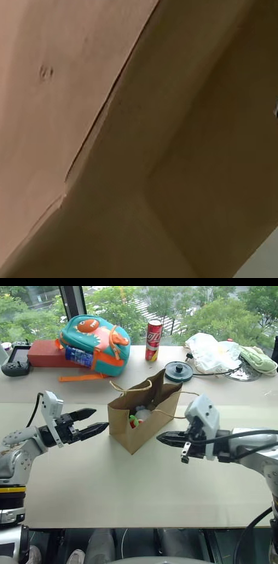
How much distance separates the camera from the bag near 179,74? 12.6 centimetres
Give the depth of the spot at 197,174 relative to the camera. 15.9 centimetres
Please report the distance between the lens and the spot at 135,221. 16.8 centimetres
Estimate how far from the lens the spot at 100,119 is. 12.9 centimetres
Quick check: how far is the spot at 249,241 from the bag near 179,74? 9.1 centimetres
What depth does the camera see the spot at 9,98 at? 20.5 centimetres
